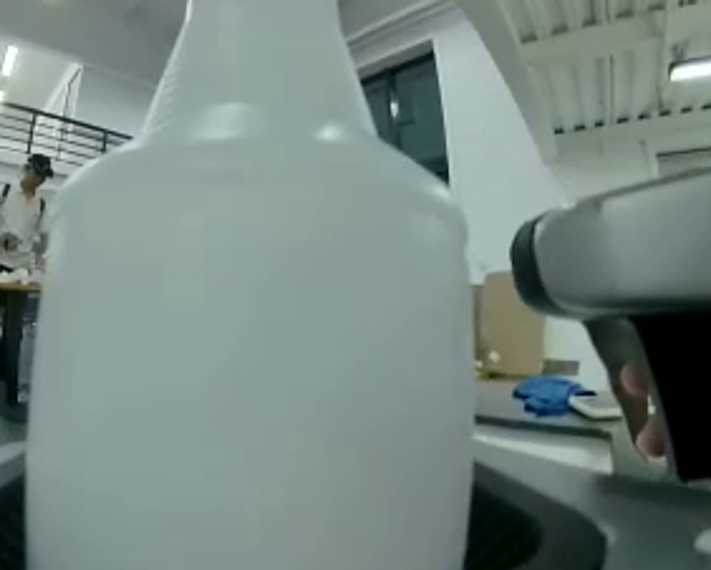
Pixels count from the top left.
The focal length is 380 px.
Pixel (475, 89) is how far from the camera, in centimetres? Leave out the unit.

452.2

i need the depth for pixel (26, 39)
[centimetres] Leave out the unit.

336.1

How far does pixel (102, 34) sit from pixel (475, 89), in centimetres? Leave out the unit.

536.6

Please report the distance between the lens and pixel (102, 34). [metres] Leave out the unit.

4.142

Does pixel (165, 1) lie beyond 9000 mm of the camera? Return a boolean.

False

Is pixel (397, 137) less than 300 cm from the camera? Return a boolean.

False

